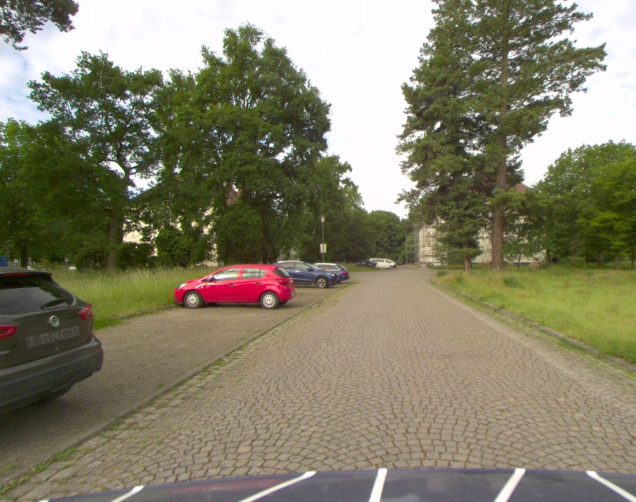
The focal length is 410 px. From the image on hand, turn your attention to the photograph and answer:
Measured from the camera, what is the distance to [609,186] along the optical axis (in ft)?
114

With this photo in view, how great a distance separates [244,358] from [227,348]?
0.90 m

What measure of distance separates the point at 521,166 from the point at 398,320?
96.0ft

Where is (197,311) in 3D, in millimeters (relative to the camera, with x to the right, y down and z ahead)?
(-3746, 2005, 14137)

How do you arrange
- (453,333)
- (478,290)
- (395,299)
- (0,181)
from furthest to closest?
(0,181), (478,290), (395,299), (453,333)

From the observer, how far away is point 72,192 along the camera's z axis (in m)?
34.7

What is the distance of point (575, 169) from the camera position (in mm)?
49410

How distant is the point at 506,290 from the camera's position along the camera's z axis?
16496 millimetres

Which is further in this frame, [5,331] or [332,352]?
[332,352]

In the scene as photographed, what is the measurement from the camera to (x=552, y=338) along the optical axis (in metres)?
7.63

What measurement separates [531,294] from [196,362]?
13.3 metres

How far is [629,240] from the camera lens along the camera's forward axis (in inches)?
1375

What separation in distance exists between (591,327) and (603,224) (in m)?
33.1

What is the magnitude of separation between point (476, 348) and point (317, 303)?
9.45m

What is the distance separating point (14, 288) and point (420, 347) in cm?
588

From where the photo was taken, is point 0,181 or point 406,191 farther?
point 0,181

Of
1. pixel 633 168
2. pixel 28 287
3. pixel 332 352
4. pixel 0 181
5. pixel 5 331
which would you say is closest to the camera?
pixel 5 331

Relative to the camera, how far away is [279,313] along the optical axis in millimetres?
13645

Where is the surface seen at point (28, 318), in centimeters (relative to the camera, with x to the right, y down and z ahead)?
(-261, 64, 425)

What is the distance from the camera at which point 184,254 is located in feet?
202

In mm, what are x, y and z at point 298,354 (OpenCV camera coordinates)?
(-264, 1860, 7331)

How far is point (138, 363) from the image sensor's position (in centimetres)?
737

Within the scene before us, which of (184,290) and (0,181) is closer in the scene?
(184,290)
